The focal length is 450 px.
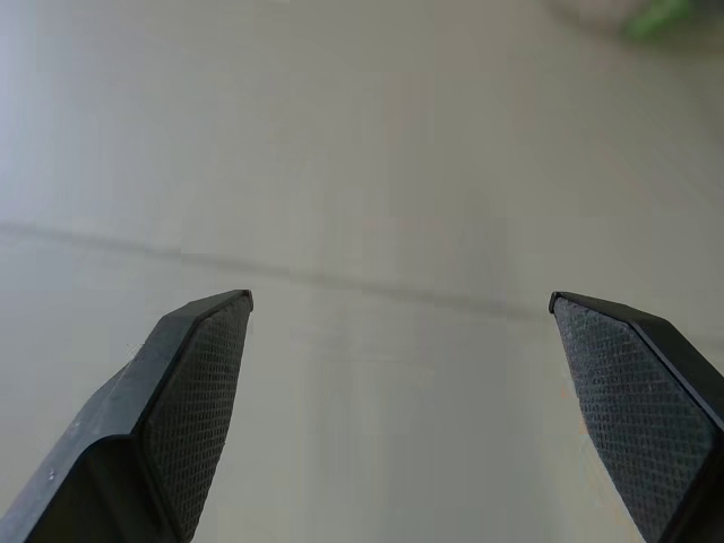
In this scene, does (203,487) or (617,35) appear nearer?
(203,487)

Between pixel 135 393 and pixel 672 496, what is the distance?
7.7 centimetres

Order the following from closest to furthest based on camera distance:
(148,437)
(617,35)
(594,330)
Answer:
(148,437) < (594,330) < (617,35)

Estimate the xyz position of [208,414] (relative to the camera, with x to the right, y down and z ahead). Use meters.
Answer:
(-0.026, 0.024, 0.076)

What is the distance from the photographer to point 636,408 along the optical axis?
72 mm

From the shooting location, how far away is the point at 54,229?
8.64 inches

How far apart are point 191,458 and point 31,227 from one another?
0.21m

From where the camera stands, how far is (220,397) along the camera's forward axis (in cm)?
8.2

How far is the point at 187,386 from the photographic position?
68 millimetres

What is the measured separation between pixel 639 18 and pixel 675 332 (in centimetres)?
36.0

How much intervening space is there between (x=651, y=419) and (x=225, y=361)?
0.07 m

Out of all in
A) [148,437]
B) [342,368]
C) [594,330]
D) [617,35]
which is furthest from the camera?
[617,35]

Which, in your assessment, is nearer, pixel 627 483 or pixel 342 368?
pixel 627 483

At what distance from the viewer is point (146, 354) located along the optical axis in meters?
0.07

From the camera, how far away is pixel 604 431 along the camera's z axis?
0.08m

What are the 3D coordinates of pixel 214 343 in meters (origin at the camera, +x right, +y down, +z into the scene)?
(-0.026, 0.012, 0.079)

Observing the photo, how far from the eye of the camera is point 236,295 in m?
0.10

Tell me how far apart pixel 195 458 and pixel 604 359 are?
0.07 m

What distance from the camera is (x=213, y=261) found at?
21.4 centimetres

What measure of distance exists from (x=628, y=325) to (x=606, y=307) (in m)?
0.01

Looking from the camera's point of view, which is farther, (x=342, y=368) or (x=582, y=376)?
(x=342, y=368)

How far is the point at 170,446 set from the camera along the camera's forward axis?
6.3cm

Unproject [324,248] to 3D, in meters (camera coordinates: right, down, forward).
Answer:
(-0.019, -0.013, 0.224)
